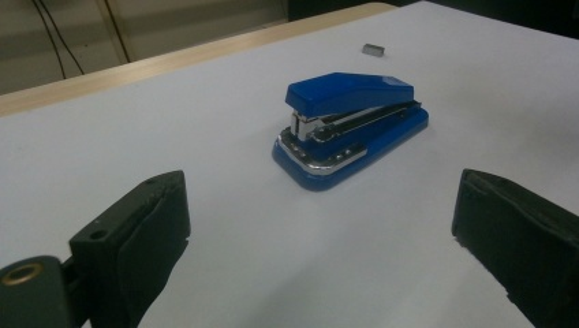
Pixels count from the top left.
Operator: check: width of the blue top cover < 60 mm?
a) No b) Yes
Robot: b
Operator: Which is further into the scene, the blue stapler or the blue top cover?
a) the blue stapler b) the blue top cover
Robot: a
